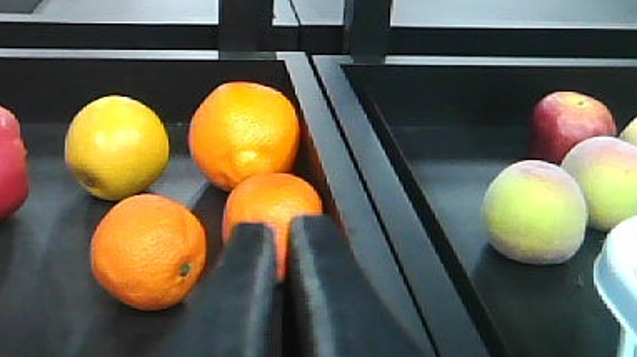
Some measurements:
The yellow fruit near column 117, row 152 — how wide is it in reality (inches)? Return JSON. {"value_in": 3.2}
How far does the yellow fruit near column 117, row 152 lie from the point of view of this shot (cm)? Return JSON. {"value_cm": 63.9}
